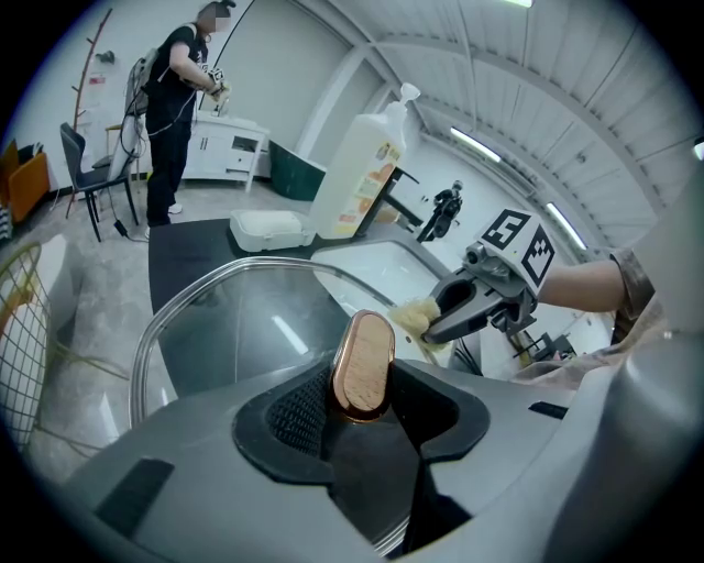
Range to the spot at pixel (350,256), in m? around 0.323 meters
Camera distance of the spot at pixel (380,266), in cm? around 36.4 centimeters
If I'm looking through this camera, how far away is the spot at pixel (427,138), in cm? around 361.2 centimeters
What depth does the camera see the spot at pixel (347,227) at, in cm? around 32.2 centimeters
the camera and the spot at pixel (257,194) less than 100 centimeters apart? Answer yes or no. no
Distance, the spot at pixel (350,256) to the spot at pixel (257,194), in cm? around 228.0 centimeters
